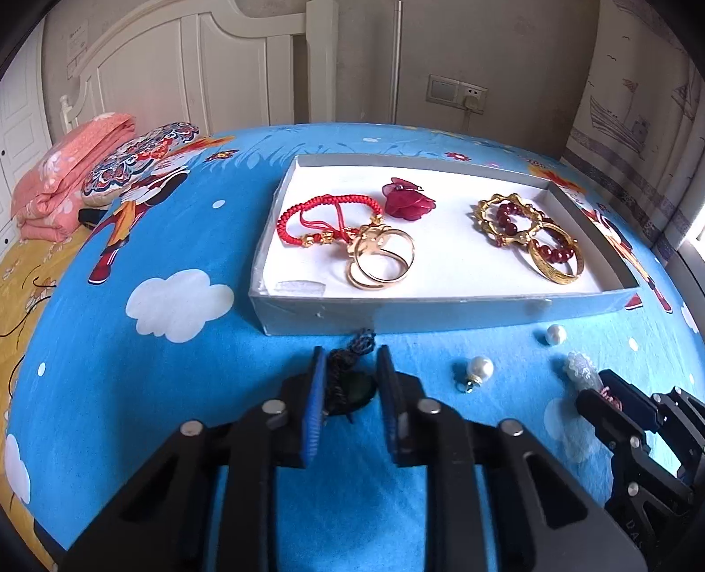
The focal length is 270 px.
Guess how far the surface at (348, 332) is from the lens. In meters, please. 0.138 meters
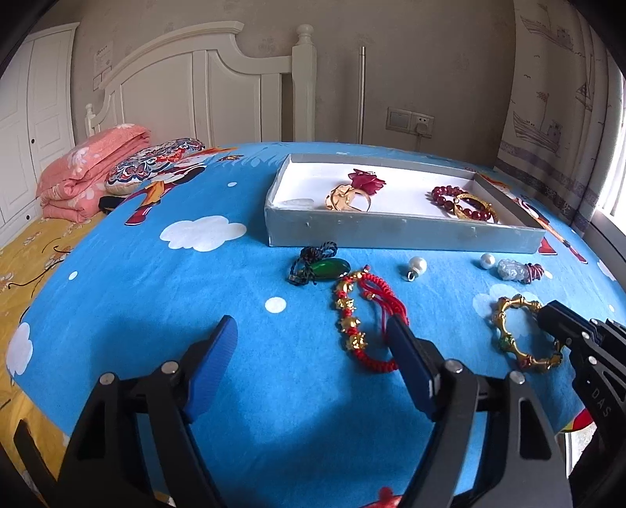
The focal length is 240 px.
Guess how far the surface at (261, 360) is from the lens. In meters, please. 0.110 meters
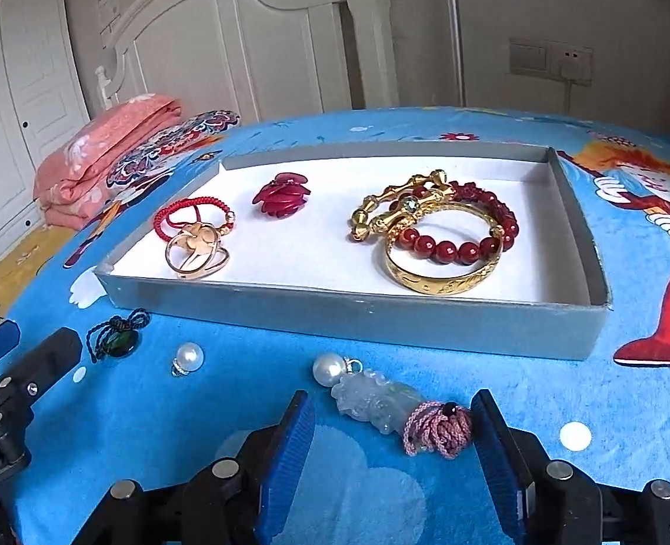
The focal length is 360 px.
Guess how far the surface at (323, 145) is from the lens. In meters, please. 0.289 meters
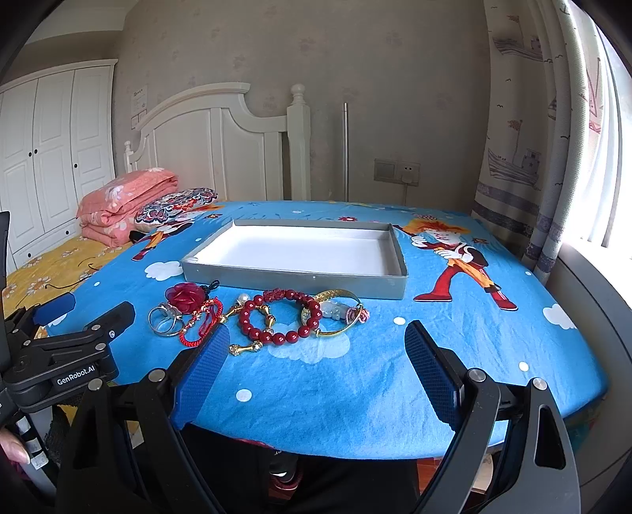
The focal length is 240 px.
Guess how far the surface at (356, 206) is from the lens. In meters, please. 0.606 meters
